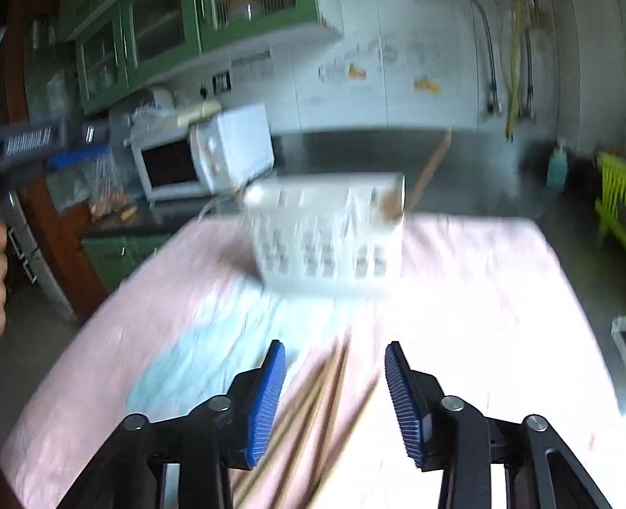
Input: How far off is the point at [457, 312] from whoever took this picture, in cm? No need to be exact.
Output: About 33 centimeters.
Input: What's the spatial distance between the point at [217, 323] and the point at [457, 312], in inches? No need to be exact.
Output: I get 13 inches.
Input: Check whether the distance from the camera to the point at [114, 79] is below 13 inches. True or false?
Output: false
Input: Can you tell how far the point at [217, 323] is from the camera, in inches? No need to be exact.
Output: It's 15 inches away.
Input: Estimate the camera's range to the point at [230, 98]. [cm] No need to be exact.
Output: Estimated at 108 centimeters.
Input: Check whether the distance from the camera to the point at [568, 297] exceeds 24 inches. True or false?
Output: false
